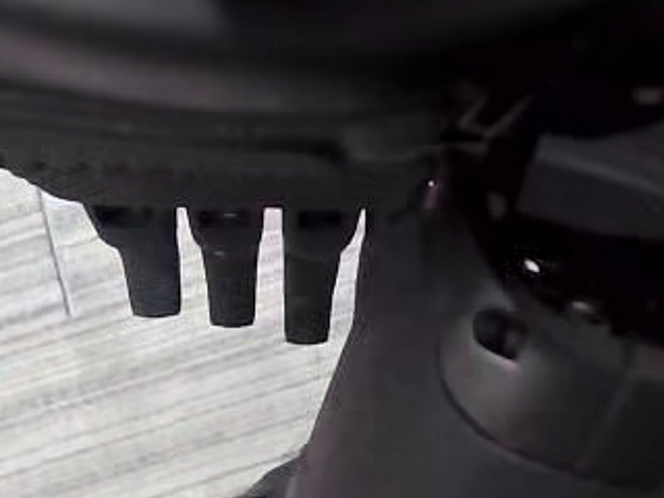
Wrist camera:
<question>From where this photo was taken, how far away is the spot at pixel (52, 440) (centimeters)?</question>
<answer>61.8</answer>
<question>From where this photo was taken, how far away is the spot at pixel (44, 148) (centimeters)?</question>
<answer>6.8</answer>
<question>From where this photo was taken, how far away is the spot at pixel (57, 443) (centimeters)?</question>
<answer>61.8</answer>
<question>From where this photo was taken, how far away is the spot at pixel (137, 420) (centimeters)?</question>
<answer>62.3</answer>
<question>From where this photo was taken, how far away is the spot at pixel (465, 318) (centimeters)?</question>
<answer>7.5</answer>
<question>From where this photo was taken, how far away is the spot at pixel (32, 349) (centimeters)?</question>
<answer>64.7</answer>
